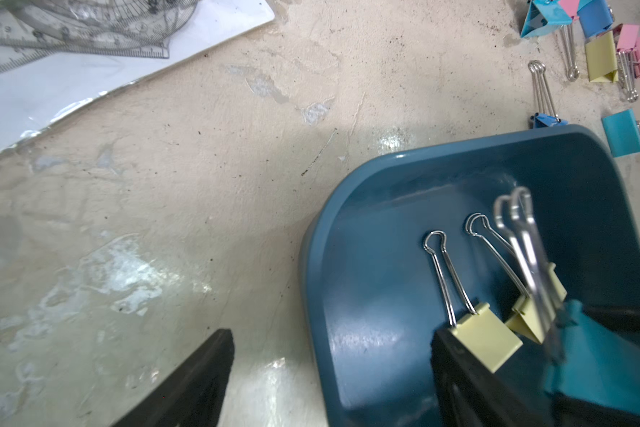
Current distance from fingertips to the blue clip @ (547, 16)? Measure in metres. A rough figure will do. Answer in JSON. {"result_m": 0.34}
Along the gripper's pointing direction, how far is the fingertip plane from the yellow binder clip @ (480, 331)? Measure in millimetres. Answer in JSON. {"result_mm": 54}
